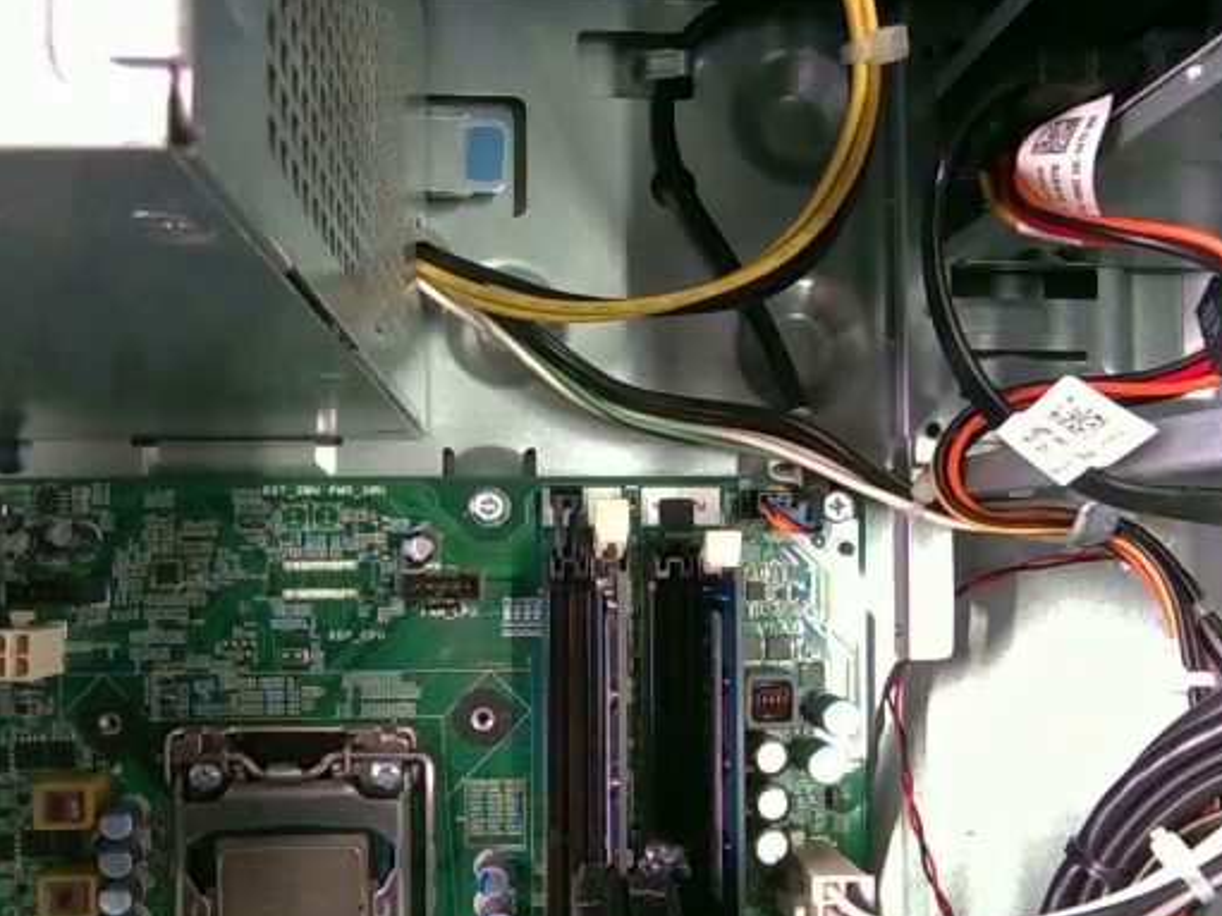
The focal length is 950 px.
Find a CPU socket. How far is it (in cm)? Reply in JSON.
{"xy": [307, 828], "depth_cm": 18.8}
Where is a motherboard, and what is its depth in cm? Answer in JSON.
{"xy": [182, 756], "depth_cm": 18.9}
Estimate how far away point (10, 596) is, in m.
0.19
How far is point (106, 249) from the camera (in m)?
0.07
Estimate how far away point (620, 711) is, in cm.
18.8
